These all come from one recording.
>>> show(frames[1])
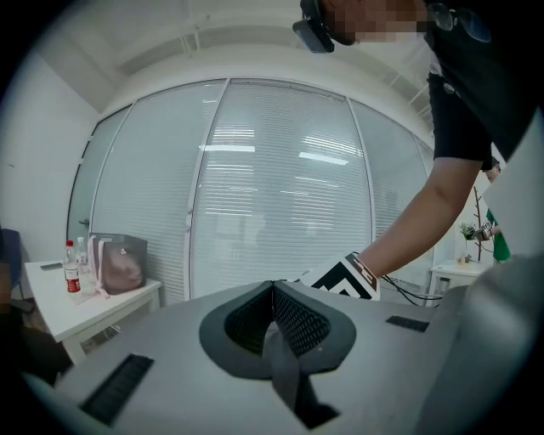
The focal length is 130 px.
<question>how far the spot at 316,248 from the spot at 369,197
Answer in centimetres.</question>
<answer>50.4 centimeters</answer>
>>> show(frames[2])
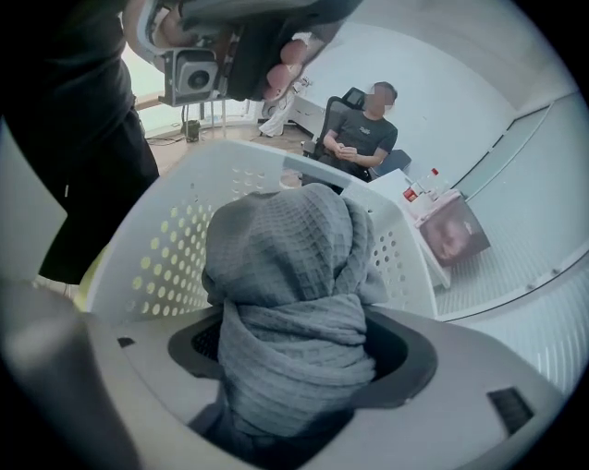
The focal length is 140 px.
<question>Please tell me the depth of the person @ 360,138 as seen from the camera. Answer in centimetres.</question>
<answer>74.0 centimeters</answer>
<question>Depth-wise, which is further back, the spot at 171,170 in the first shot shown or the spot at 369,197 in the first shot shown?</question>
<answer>The spot at 369,197 in the first shot shown</answer>
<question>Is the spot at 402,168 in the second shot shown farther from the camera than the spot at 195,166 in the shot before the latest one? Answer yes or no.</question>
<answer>Yes</answer>
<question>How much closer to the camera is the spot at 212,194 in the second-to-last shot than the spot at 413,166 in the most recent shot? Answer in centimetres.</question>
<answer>85.7 centimeters</answer>
